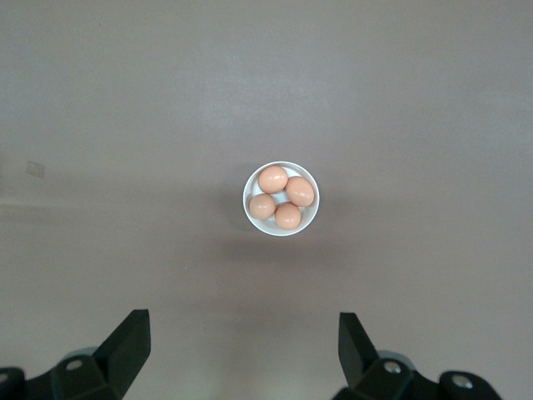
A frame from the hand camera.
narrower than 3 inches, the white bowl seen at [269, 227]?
no
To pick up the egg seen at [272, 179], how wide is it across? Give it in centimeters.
Best guess: 4.5 centimeters.
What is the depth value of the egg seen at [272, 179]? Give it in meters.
Around 0.499 meters.
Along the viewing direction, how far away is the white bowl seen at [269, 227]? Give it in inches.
Looks like 20.4 inches.
